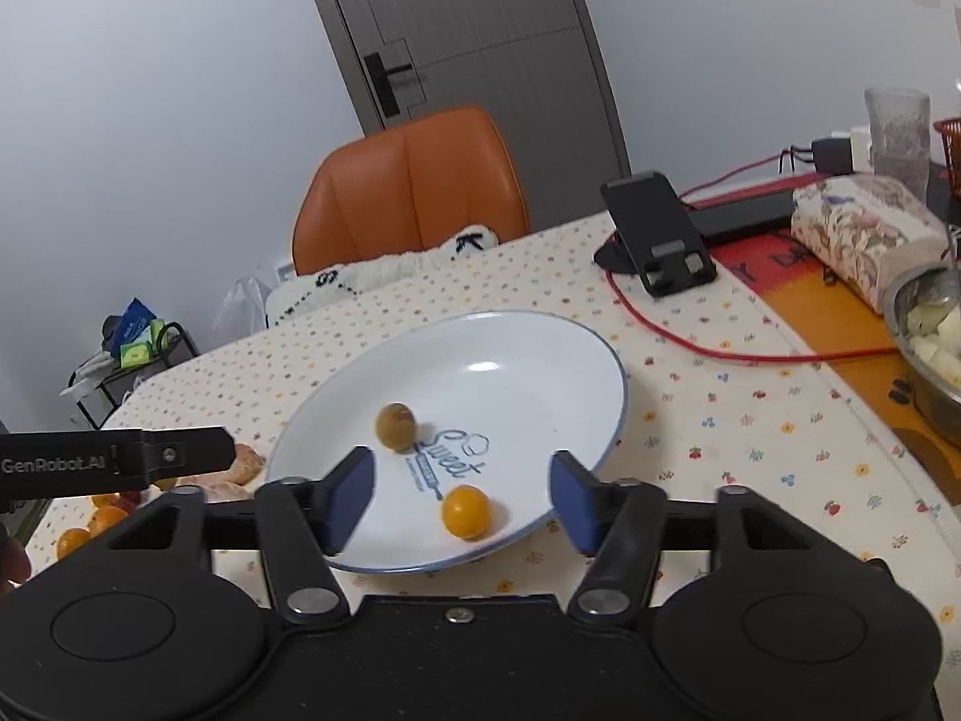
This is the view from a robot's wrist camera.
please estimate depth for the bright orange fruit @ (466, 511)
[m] I'd estimate 0.218 metres.
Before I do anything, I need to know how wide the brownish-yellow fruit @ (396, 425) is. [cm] 2.5 centimetres wide.
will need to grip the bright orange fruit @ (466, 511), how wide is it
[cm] Roughly 2.7 centimetres.
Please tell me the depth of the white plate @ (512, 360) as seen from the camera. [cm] It's about 32.1 centimetres away.
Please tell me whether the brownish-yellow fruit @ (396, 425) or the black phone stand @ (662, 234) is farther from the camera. The black phone stand is the more distant one.
